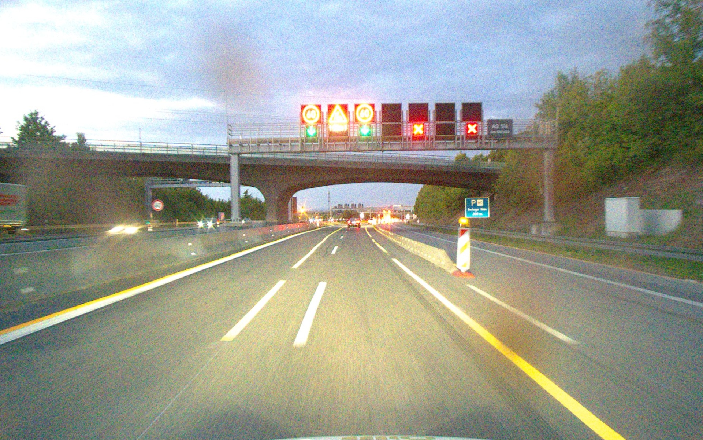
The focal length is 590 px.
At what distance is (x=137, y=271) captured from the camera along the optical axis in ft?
50.1

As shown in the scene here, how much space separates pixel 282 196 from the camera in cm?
6932

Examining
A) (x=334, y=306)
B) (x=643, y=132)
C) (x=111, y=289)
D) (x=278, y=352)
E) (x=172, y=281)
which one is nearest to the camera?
(x=278, y=352)

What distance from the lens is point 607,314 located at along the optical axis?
981cm

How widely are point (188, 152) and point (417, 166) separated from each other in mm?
27426

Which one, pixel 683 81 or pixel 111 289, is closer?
pixel 111 289

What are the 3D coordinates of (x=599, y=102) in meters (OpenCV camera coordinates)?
(21.10, -9.50, 51.55)

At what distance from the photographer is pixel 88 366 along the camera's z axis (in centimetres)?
608

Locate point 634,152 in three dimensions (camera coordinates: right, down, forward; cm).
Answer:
(1898, -417, 4050)

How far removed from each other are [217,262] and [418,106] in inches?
912

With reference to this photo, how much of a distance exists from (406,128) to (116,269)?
2841cm

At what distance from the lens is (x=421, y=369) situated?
620cm

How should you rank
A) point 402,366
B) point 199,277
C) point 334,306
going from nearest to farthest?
point 402,366 → point 334,306 → point 199,277

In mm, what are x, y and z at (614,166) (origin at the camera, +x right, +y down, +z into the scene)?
(19092, -3549, 43854)

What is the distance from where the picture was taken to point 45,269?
36.0 ft

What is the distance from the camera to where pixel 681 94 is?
1505 inches

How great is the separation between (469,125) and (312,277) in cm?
2682

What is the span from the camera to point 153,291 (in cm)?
1225

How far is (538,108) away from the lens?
6512cm

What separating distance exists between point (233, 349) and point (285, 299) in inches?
168

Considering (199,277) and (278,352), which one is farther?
(199,277)

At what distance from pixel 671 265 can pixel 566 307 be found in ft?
28.9
